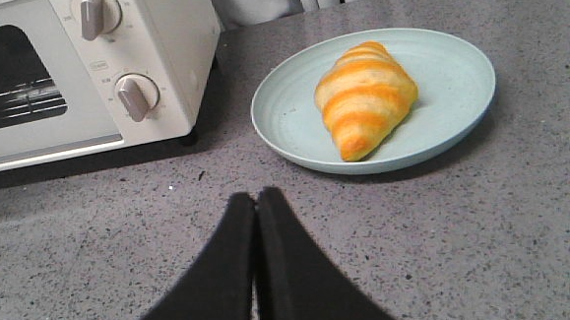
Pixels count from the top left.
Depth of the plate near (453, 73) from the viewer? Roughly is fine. 42 cm, roughly.
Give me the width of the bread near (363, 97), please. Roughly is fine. That'd be about 8 cm.
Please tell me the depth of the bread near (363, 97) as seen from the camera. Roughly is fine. Roughly 37 cm from the viewpoint.
